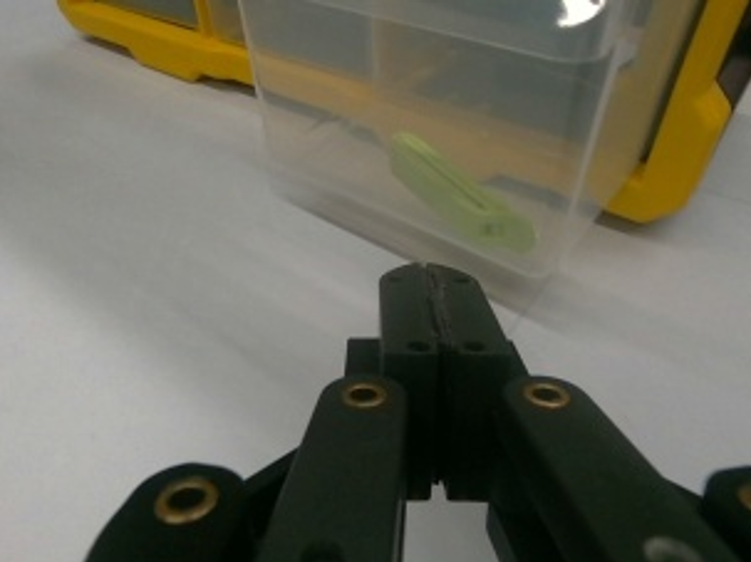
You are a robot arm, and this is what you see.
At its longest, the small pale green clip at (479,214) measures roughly 48 mm.
